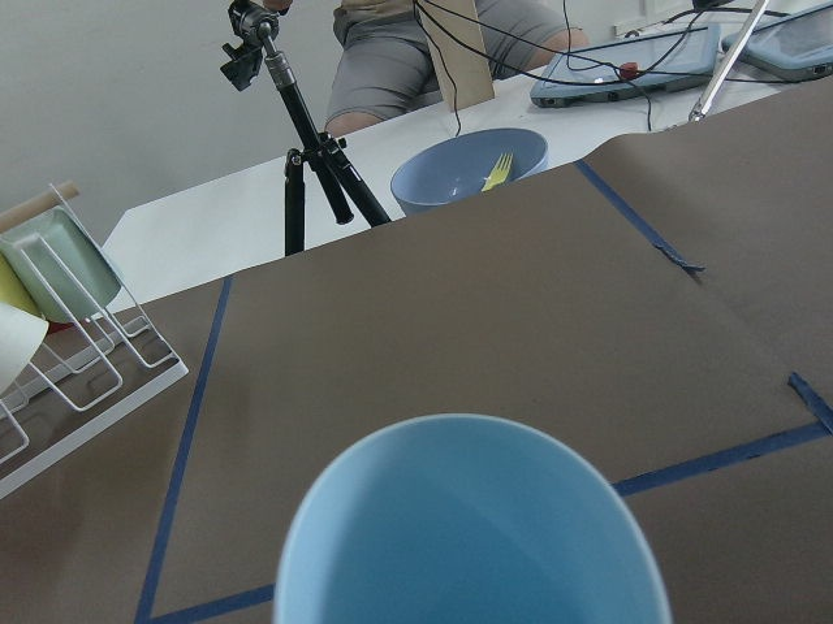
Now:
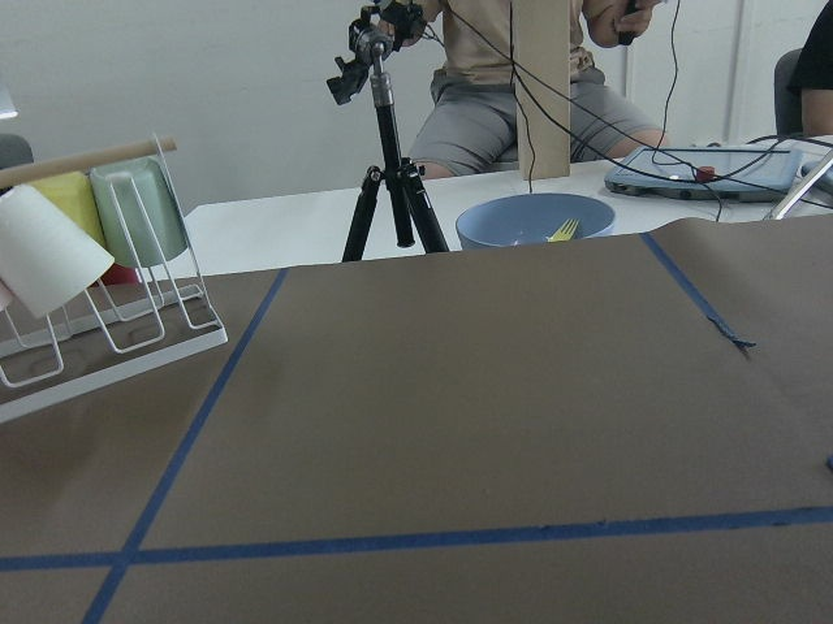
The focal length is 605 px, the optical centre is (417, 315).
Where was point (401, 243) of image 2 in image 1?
[340, 220]
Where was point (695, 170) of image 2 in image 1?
[618, 70]
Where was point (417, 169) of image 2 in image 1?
[337, 144]
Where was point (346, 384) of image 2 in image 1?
[317, 395]
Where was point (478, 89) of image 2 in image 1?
[383, 21]
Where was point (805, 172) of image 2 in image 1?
[726, 46]
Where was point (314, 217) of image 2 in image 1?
[247, 200]
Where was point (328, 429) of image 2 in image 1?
[309, 449]
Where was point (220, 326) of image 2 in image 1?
[177, 359]
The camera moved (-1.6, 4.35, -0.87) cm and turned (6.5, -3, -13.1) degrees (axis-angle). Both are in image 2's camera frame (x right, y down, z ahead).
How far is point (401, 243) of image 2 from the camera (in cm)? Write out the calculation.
In image 1: (340, 220)
Lens distortion: small
With the camera's turn undone = (340, 220) rotated by (-6.5, 3, 13.1) degrees = (388, 278)
Disparity in y = 278 - 243 = 35 px
Pixels from centre = 278 - 315 = -37 px
Depth = (focal length · move down - pixels from centre · move ahead) / disparity = (605 · 4.35 - (-37) · (-0.87)) / 35 = (2631.75 - 32.19) / 35 = 2599.56 / 35 = 74.3 cm
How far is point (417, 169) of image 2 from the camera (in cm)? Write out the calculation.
In image 1: (337, 144)
Lens distortion: small
With the camera's turn undone = (337, 144) rotated by (-6.5, 3, 13.1) degrees = (402, 206)
Disparity in y = 206 - 169 = 37 px
Pixels from centre = 206 - 315 = -109 px
Depth = (focal length · move down - pixels from centre · move ahead) / disparity = (605 · 4.35 - (-109) · (-0.87)) / 37 = (2631.75 - 94.83) / 37 = 2536.92 / 37 = 68.6 cm
